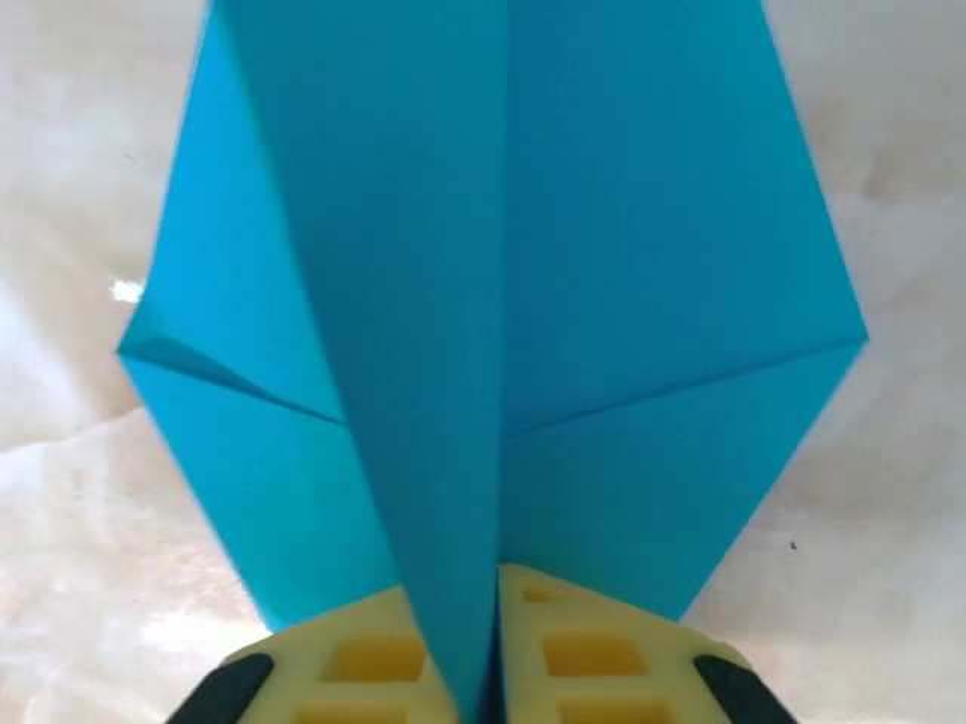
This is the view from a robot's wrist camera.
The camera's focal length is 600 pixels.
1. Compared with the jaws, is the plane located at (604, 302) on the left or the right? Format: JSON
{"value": "right"}
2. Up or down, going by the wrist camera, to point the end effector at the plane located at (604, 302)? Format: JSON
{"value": "up"}
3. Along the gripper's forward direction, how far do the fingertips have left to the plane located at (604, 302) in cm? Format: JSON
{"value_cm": 0.9}
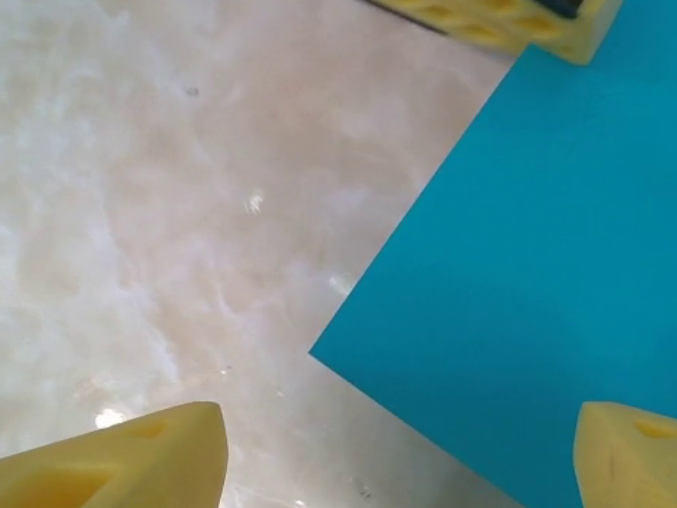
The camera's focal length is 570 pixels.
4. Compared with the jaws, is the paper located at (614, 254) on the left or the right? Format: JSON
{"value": "right"}
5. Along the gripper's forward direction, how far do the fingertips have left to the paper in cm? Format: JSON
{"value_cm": 6.6}
